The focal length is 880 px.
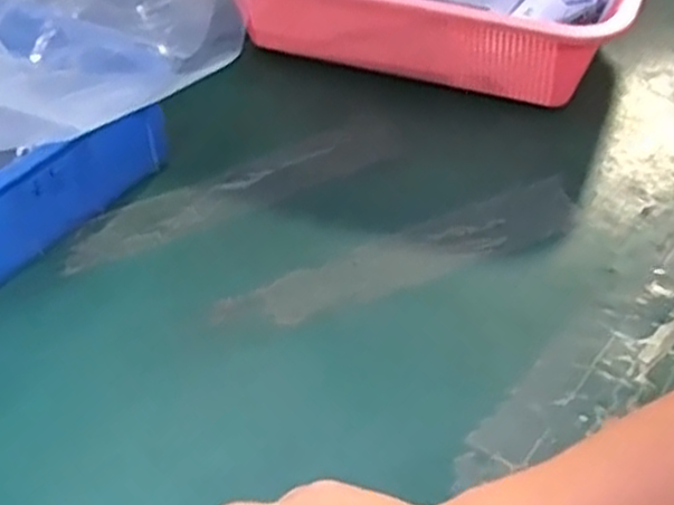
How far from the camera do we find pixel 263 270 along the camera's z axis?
49.8 cm

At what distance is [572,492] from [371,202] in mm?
244

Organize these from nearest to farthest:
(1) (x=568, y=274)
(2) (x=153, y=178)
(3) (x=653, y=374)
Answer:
(3) (x=653, y=374) → (1) (x=568, y=274) → (2) (x=153, y=178)

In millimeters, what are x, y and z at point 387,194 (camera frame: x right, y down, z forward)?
(31, -36, 539)

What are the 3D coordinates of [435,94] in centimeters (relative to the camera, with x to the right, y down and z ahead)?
(6.9, -11.1, 61.2)

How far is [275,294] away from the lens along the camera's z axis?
486 millimetres

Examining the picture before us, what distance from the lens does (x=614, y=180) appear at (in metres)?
0.550

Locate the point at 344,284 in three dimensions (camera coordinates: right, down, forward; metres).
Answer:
(0.004, 0.017, 0.486)

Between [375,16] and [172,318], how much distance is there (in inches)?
9.48

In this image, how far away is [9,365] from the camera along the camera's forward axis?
449 millimetres

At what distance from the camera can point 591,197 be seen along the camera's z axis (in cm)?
53.7

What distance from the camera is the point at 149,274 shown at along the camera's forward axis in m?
0.497

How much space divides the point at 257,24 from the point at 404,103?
0.123 m

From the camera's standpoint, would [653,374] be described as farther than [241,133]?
No

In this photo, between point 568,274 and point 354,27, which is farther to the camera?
point 354,27

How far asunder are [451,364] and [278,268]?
0.115 meters

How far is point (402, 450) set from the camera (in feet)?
1.357

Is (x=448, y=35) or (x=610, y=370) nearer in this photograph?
(x=610, y=370)

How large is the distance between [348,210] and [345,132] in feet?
0.236

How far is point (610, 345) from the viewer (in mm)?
455

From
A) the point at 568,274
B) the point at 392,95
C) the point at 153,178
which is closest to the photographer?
the point at 568,274

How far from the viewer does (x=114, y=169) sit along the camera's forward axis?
527mm

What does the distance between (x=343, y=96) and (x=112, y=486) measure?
1.037 ft
